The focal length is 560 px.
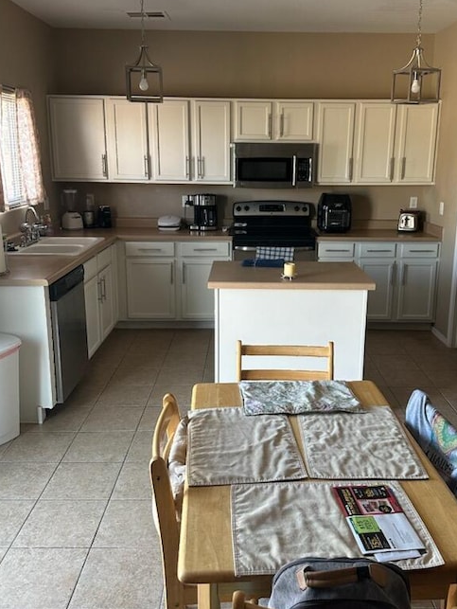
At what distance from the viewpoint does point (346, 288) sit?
3238mm

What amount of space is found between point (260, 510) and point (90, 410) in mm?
2450

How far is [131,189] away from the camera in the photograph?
218 inches

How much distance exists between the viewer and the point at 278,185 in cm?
512

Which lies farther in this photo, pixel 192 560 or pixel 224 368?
pixel 224 368

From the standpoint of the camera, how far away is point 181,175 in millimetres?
5167

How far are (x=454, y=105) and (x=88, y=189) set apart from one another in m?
3.51

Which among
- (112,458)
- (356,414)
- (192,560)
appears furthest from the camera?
(112,458)

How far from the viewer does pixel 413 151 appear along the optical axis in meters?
5.04

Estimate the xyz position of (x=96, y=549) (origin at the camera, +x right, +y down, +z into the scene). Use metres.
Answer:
(-0.54, 1.00, 2.37)

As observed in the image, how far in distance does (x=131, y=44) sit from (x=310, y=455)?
473cm

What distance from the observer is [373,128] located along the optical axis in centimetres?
500

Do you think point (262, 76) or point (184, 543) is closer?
point (184, 543)

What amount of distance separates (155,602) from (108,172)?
13.0 feet

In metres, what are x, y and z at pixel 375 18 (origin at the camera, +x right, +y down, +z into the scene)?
(1.23, -2.40, 4.50)

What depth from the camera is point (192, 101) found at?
16.3ft

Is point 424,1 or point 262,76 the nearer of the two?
point 424,1

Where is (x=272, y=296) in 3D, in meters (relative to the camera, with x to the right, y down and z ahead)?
(0.27, -0.05, 3.34)

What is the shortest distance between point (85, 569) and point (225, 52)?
453 cm

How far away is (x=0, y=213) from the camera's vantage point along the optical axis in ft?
13.4

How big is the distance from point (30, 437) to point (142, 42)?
3649 mm

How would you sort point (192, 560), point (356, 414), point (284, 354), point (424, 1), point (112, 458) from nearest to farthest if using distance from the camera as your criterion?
point (192, 560), point (356, 414), point (284, 354), point (112, 458), point (424, 1)

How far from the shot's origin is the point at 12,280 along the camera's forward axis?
10.7ft
